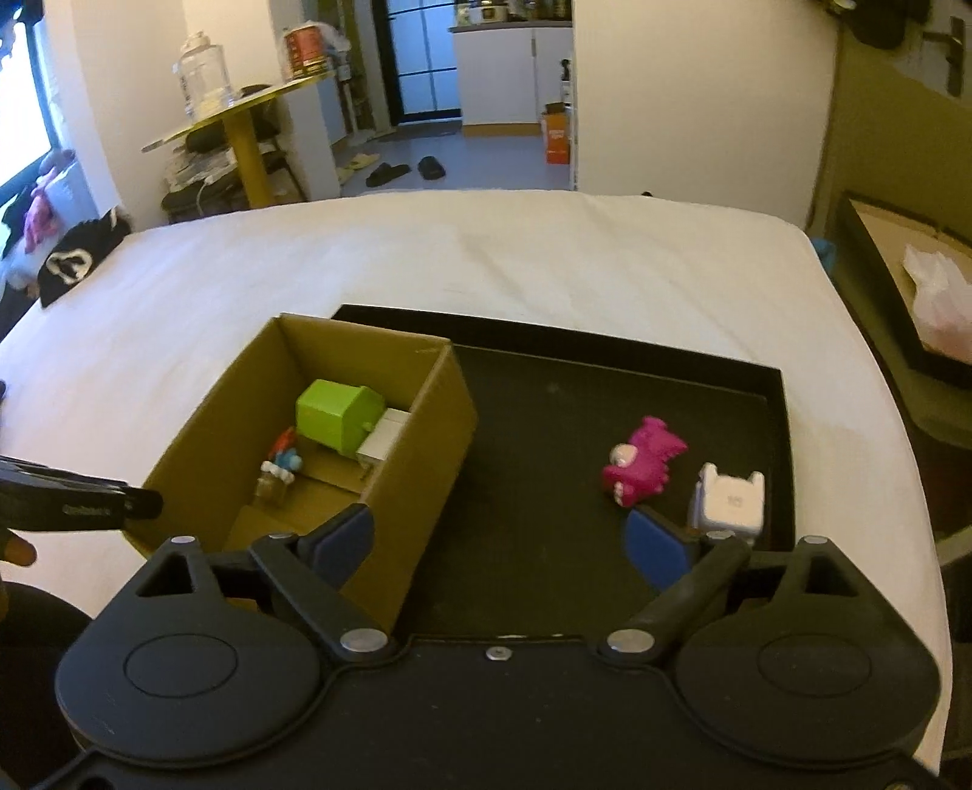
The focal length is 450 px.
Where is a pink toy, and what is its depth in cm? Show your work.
Pixel: (643, 458)
Opposite edges: (622, 444), (665, 485)
Apparent size = √((665 − 622)² + (485 − 444)²) = 59 px
Physical size ≈ 4.0 cm
Distance = focal length × physical size ÷ apparent size = 450 × 4.0 ÷ 59 = 30.5 cm
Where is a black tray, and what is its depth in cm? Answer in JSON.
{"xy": [607, 389], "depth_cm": 36.3}
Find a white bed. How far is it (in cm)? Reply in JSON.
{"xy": [486, 256], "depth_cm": 53.7}
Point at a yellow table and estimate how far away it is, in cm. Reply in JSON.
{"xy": [242, 122], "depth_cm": 86.5}
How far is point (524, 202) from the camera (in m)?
0.645
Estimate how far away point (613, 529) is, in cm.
28.4
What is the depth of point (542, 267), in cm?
51.1
